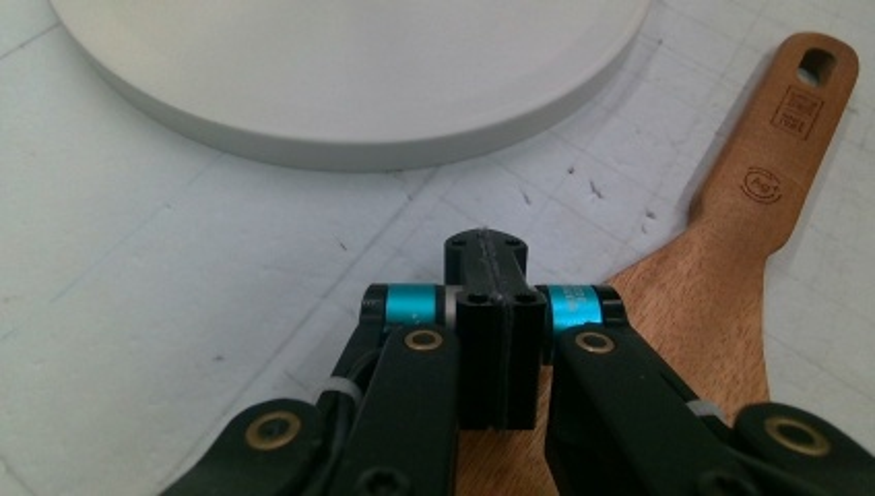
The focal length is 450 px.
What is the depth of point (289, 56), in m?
0.13
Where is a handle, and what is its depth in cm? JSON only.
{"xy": [748, 201], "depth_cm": 12.5}
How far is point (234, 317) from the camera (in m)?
0.11
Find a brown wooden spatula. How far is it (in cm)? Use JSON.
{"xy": [690, 290], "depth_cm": 11.4}
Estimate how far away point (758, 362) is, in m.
0.11
